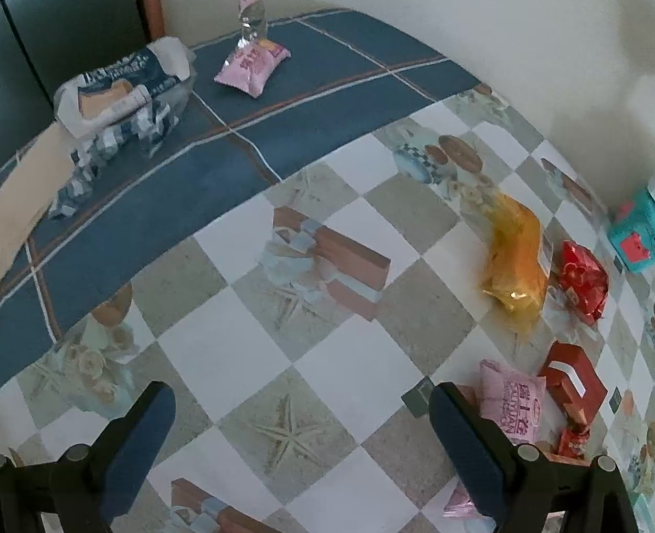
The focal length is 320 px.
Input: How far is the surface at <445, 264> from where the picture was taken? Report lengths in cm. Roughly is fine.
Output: 23 cm
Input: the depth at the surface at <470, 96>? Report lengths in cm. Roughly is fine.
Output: 35 cm
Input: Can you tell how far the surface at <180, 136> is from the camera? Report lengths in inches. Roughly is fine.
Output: 10 in
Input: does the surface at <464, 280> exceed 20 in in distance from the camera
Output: no
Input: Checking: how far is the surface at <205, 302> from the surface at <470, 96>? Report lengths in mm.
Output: 390 mm
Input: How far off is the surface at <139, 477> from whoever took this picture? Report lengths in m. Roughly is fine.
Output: 0.06 m
